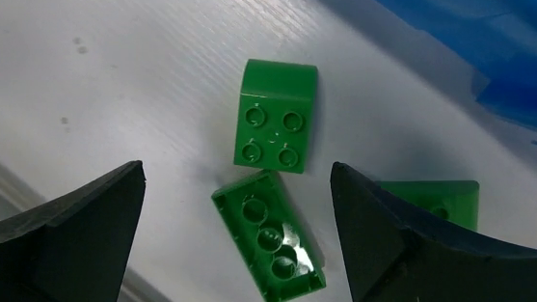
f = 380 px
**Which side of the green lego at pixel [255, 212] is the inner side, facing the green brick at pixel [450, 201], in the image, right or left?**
Right.

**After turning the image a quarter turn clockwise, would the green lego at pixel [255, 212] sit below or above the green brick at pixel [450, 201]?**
Above.

